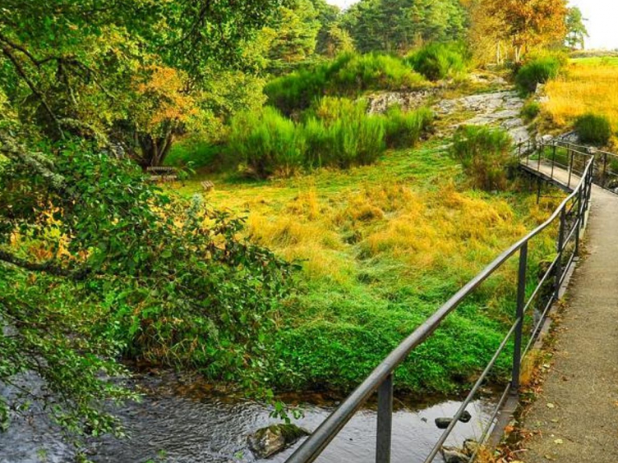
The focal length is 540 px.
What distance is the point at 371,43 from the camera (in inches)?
2181

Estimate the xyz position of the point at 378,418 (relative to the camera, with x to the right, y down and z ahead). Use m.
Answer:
(0.20, 0.52, 1.49)

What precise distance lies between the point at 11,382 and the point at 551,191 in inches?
522

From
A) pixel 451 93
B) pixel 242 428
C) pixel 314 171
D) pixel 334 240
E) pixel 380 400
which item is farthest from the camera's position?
pixel 451 93

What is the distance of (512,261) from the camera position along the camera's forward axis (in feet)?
33.2

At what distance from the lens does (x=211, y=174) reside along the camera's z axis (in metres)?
23.4

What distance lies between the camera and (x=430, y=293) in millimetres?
9461

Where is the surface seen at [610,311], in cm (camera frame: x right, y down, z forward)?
(348, 93, 573)

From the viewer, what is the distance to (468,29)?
57.2 metres

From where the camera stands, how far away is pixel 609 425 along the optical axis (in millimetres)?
3454

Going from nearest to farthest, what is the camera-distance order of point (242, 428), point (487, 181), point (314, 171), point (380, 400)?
point (380, 400) → point (242, 428) → point (487, 181) → point (314, 171)

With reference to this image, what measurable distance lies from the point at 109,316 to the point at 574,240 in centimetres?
660

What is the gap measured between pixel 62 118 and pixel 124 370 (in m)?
2.40

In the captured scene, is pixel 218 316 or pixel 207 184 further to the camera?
pixel 207 184

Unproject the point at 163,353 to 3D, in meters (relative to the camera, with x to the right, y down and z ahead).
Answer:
(-2.09, 1.83, 8.52)

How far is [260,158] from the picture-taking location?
21611 mm

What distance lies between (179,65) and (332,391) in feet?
14.8

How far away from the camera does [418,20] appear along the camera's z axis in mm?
51313

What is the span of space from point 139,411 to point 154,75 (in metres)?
13.6

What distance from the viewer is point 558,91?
21761 millimetres

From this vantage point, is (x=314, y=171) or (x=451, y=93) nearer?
(x=314, y=171)

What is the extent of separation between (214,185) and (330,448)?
51.3ft

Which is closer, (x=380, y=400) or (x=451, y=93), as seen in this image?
(x=380, y=400)
